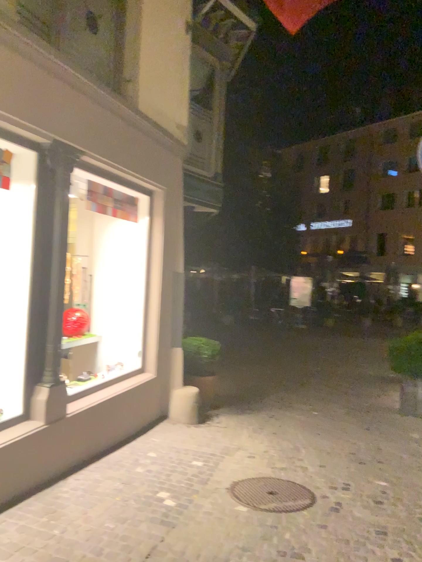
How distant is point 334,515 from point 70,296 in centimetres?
271

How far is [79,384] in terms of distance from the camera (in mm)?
4320

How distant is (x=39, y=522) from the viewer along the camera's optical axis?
3156 mm

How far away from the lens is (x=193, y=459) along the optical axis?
4.63 metres

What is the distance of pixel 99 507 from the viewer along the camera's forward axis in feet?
11.3

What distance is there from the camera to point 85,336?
4109mm

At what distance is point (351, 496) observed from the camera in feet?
12.9

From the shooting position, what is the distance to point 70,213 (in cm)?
392

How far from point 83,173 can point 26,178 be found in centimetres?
49

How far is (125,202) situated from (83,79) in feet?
4.63

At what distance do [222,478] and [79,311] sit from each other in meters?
1.95

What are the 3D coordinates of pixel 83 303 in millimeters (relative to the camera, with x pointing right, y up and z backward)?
(-1103, -245, -4078)

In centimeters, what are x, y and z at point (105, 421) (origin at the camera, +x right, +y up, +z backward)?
(-100, -140, -447)

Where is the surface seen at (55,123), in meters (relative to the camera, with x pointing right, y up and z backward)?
(-1.17, 1.15, -3.53)

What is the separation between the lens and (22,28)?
3230mm

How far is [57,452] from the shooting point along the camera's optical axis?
149 inches

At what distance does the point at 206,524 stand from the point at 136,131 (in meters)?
3.58
